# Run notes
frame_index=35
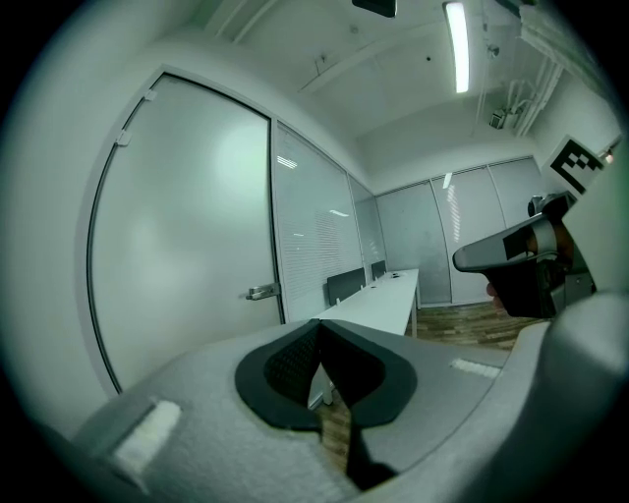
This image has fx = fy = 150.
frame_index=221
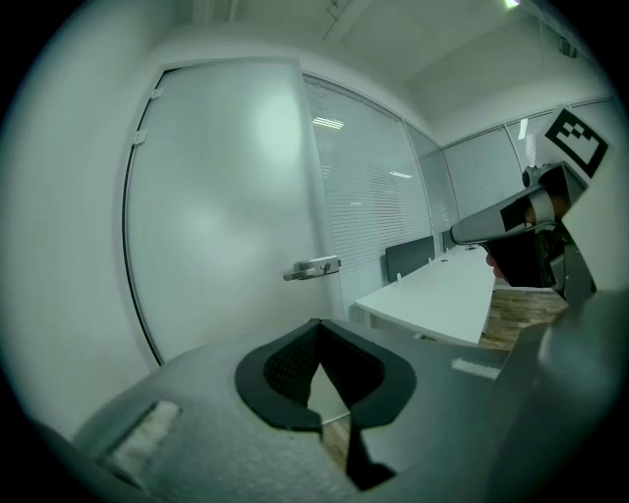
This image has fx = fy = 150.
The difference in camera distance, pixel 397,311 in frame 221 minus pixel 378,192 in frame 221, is -0.34 m.
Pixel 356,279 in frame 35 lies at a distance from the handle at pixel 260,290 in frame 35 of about 1.05 m.
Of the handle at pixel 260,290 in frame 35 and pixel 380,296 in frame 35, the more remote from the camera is pixel 380,296 in frame 35.
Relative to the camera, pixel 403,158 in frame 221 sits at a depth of 1.11 m.
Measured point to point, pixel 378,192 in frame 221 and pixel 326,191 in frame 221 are 0.43 m apart.
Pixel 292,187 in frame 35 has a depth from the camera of 1.04 m.
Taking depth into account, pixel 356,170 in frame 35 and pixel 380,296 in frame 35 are 2.02 m apart.
